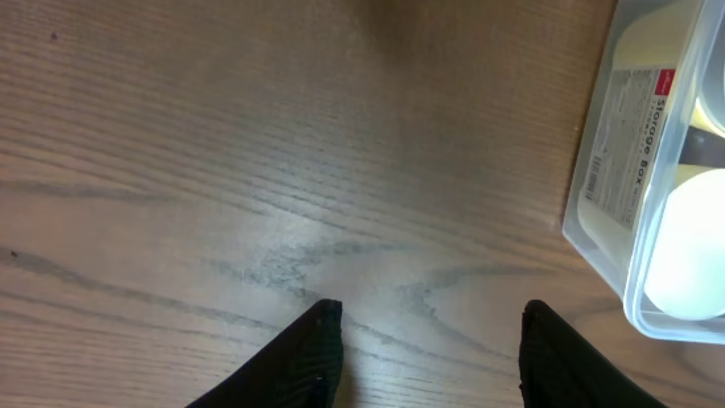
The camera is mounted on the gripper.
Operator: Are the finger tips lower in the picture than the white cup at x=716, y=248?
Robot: Yes.
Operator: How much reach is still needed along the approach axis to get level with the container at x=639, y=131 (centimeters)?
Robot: About 12.3 centimeters along the axis.
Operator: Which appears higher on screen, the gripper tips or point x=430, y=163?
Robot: Point x=430, y=163 is higher in the picture.
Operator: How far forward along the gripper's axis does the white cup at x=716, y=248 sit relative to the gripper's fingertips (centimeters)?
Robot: Estimated 10.0 centimeters.
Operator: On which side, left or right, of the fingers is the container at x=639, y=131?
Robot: Hmm, right.
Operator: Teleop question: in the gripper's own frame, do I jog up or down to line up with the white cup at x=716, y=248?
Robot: The gripper should go down.
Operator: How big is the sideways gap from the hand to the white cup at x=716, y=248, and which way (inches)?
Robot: From here, 5.6 inches right.
